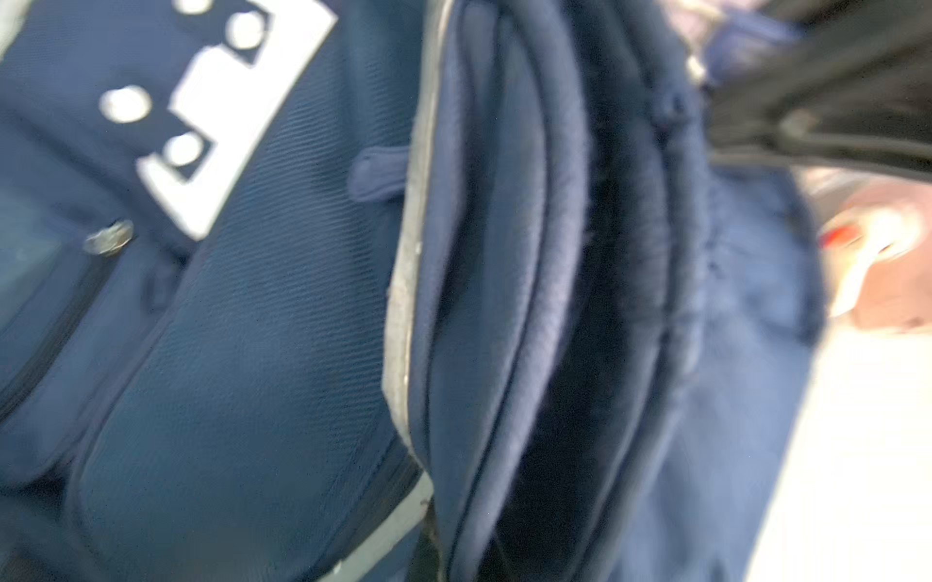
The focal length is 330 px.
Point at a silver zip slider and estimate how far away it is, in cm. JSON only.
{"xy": [105, 243], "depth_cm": 12.5}
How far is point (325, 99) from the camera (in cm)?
11.0
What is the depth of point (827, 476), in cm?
20.7
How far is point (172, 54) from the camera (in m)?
0.116
